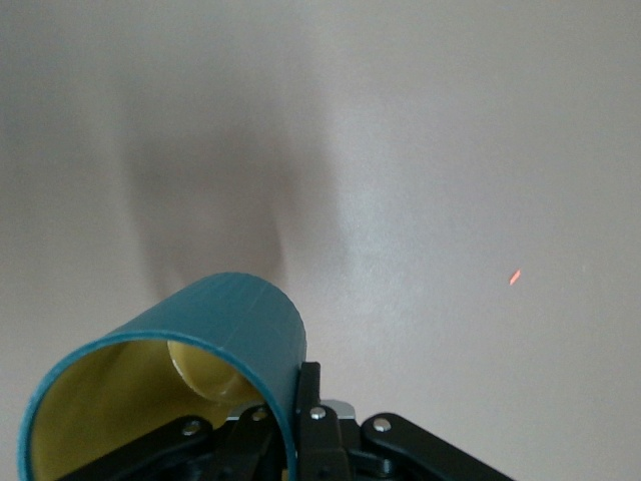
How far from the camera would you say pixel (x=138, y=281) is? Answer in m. Approximately 0.275 m
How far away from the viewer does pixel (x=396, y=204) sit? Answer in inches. Approximately 10.7 in
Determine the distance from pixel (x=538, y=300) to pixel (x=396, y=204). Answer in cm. Approximately 12.8 cm
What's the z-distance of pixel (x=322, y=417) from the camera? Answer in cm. Approximately 11.5 cm
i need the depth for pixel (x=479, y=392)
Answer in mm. Approximately 293 mm
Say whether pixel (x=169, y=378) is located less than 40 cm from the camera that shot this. Yes
